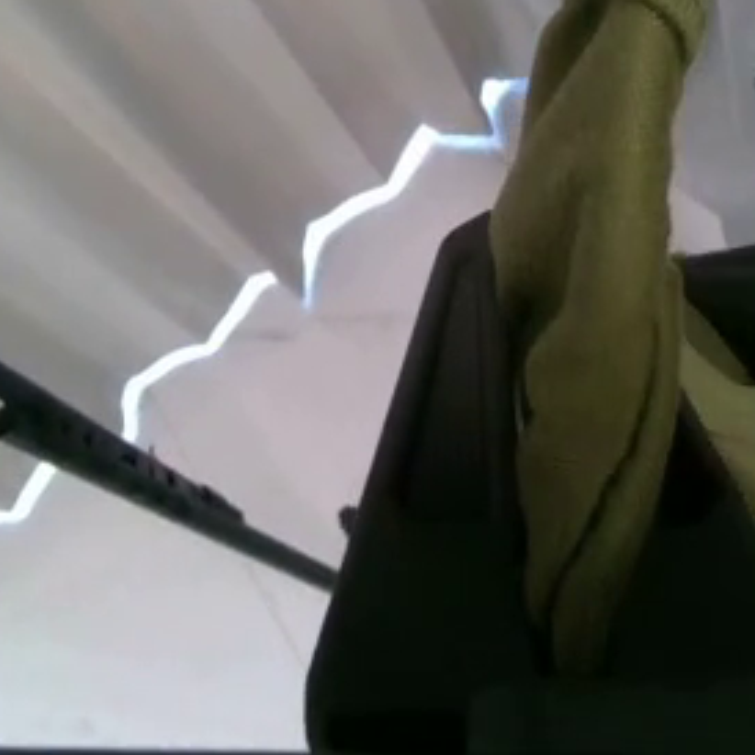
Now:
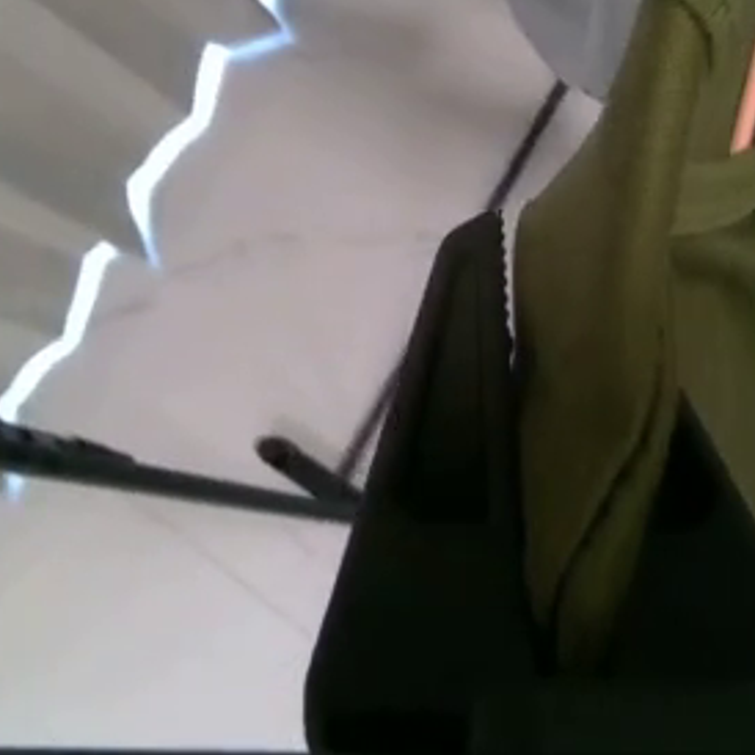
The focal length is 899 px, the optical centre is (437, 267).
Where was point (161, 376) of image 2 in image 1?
[277, 410]
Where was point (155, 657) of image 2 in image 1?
[184, 666]
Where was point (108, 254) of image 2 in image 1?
[268, 282]
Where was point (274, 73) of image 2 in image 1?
[473, 169]
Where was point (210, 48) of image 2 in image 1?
[423, 130]
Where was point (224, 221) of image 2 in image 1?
[381, 290]
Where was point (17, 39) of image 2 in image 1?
[265, 82]
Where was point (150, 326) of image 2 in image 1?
[283, 360]
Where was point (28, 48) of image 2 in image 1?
[271, 91]
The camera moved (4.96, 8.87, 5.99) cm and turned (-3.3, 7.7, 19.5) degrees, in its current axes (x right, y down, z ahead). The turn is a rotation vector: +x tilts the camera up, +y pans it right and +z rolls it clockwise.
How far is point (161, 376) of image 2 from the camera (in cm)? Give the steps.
In image 1: (277, 410)
Lens distortion: small
With the camera's turn undone = (277, 410) rotated by (3.3, -7.7, -19.5) degrees = (203, 428)
Shift in y = 428 − 376 = 52 px
Pixels from centre = 428 − 267 = 161 px
Depth = (focal length × move down − pixels from centre × move ahead) / shift = (899 × 8.87 − 161 × 5.99) / 52 = (7974.13 − 964.39) / 52 = 7009.74 / 52 = 134.8 cm
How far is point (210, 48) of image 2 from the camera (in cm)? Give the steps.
In image 1: (423, 130)
Lens distortion: small
With the camera's turn undone = (423, 130) rotated by (3.3, -7.7, -19.5) degrees = (247, 109)
Shift in y = 109 − 48 = 61 px
Pixels from centre = 109 − 267 = -158 px
Depth = (focal length × move down − pixels from centre × move ahead) / shift = (899 × 8.87 − (-158) × 5.99) / 61 = (7974.13 − (-946.42)) / 61 = 8920.55 / 61 = 146.2 cm
